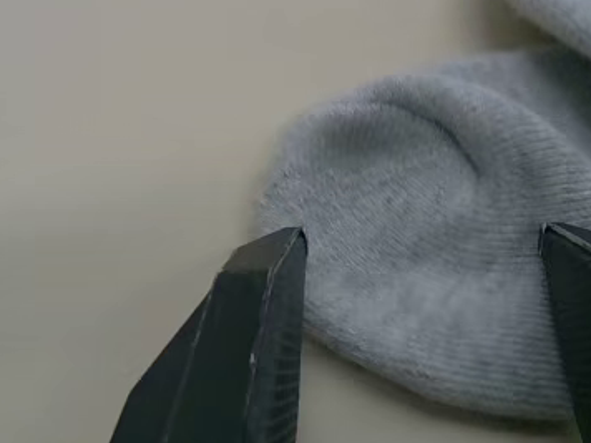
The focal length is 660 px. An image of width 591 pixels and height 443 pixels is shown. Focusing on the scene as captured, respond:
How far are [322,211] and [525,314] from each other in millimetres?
35

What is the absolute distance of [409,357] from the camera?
91 mm

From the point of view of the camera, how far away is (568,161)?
0.10 metres

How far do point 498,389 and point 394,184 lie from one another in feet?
0.12

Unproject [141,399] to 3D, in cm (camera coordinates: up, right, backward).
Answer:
(-1.7, -1.5, -6.6)

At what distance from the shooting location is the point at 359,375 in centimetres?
9.7

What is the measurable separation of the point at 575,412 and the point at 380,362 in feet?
0.09

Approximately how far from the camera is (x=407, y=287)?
9.8 centimetres

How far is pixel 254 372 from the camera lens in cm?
6.5

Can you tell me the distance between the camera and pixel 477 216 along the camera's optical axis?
10.1 cm

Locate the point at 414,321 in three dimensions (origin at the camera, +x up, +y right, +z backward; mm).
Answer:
(-14, 17, -94)

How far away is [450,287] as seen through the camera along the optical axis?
97mm

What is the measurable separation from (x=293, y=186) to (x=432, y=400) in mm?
39

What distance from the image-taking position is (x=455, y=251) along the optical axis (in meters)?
0.10

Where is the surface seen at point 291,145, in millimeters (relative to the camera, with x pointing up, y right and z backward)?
(13, -1, -109)

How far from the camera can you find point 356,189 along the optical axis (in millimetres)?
108

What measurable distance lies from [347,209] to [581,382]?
45mm

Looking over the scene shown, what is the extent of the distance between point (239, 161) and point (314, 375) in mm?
46

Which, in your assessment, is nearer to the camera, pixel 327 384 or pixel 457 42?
pixel 327 384
